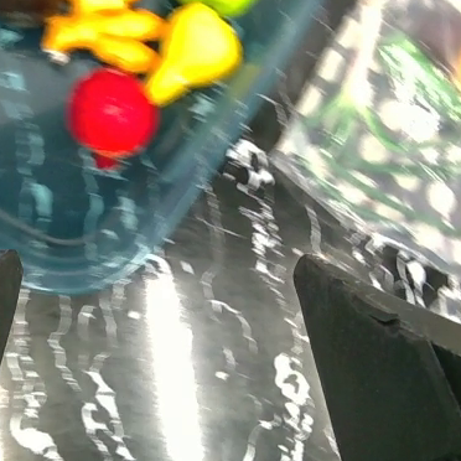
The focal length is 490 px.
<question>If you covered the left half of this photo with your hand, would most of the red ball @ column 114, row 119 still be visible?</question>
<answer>no</answer>
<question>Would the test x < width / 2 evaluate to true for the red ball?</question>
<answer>yes</answer>
